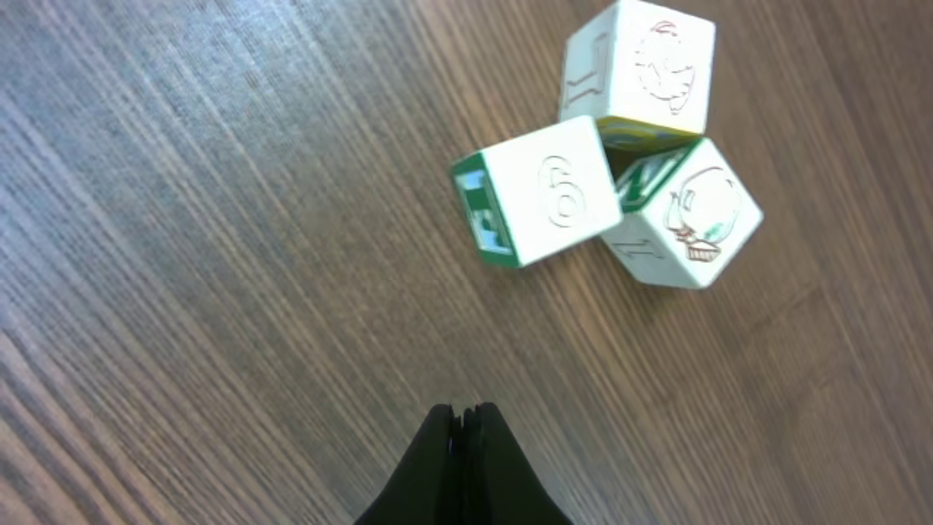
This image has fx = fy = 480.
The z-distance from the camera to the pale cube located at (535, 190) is 11.2 centimeters.
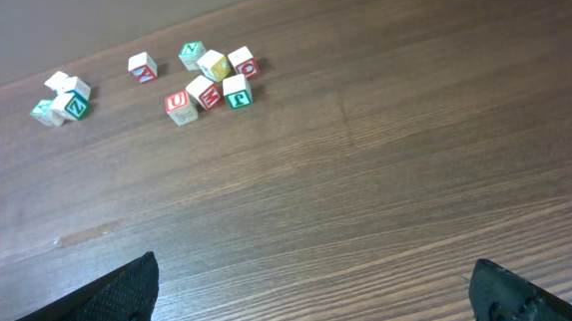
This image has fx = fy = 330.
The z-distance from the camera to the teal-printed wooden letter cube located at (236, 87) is 41.9 centimeters.
